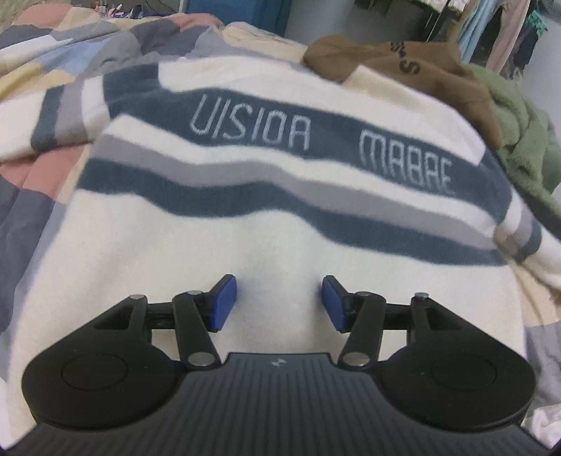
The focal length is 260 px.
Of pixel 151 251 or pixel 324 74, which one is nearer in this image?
pixel 151 251

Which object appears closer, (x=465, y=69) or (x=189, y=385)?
(x=189, y=385)

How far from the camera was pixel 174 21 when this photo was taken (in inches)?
20.67

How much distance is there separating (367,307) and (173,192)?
16.8 cm

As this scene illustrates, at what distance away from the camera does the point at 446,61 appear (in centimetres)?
42.8

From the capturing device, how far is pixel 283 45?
65.2 centimetres

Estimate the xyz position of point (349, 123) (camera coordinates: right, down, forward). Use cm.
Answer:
(8.1, -11.9, 29.4)

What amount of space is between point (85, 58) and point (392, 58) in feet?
2.030

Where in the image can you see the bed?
[32, 196]

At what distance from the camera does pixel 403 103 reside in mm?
352

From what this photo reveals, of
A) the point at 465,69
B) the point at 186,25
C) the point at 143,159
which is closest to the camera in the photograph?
the point at 143,159

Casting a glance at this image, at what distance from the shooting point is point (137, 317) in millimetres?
78

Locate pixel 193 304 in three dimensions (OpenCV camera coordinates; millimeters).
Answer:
(-33, 31, 93)

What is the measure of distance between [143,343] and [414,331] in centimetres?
8.3

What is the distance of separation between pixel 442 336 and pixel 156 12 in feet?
6.181

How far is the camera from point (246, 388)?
1.99 inches

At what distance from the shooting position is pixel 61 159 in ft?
0.681

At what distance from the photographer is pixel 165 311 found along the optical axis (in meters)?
0.091
